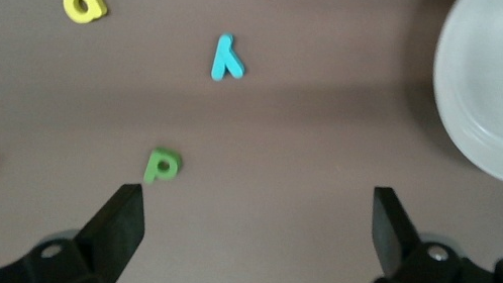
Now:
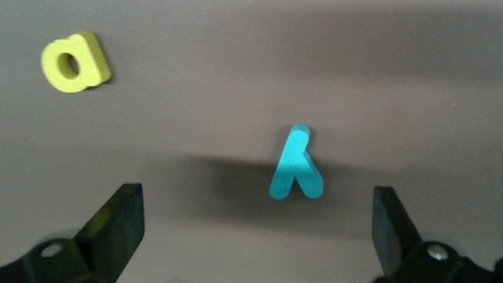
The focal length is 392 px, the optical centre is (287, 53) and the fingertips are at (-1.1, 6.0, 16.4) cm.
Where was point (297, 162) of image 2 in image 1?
[226, 56]
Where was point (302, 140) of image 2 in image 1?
[228, 42]
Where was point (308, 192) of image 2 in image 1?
[234, 73]
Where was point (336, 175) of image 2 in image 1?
[252, 63]
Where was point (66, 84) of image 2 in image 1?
[79, 18]
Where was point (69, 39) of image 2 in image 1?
out of view
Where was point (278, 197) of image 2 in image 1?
[216, 79]
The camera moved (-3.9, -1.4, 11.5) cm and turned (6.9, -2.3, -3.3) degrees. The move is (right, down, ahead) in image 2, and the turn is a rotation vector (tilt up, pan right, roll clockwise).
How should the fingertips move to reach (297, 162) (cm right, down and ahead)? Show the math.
In image 1: (226, 56)
Lens distortion: small
Without the rotation = (226, 56) rotated by (-6.9, 2.3, 3.3) degrees = (240, 100)
Disparity in y = 100 - 162 = -62 px
Pixels from centre = 100 - 53 = 47 px
Depth = (focal length * move down - pixels from centre * move ahead) / disparity = (392 * (-1.4) - 47 * 11.5) / (-62) = (-548.8 - 540.5) / (-62) = -1089.3 / (-62) = 17.6 cm
Right of the camera = (x - centre x) * depth / focal length = (297 - 287) * 17.6 / 392 = 0.4 cm
Down from the camera = (y - centre y) * depth / focal length = (162 - 53) * 17.6 / 392 = 4.9 cm
From the fingertips = (right, down, depth) - fingertips = (0.4, 4.9, 17.6) - (-1.1, 6.0, 16.4) = (1.5, -1.1, 1.2) cm
Is that point where the fingertips would close? maybe
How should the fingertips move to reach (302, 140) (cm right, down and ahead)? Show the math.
In image 1: (228, 42)
Lens distortion: small
Without the rotation = (228, 42) rotated by (-6.9, 2.3, 3.3) degrees = (243, 86)
Disparity in x = 243 - 302 = -59 px
Pixels from centre = 243 - 287 = -44 px
Depth = (focal length * move right - pixels from centre * move ahead) / disparity = (392 * (-3.9) - (-44) * 11.5) / (-59) = (-1528.8 - (-506)) / (-59) = -1022.8 / (-59) = 17.3 cm
Right of the camera = (x - centre x) * depth / focal length = (302 - 287) * 17.3 / 392 = 0.7 cm
Down from the camera = (y - centre y) * depth / focal length = (140 - 53) * 17.3 / 392 = 3.8 cm
From the fingertips = (right, down, depth) - fingertips = (0.7, 3.8, 17.3) - (-1.1, 6.0, 16.4) = (1.8, -2.2, 0.9) cm
Is that point where the fingertips would close? no
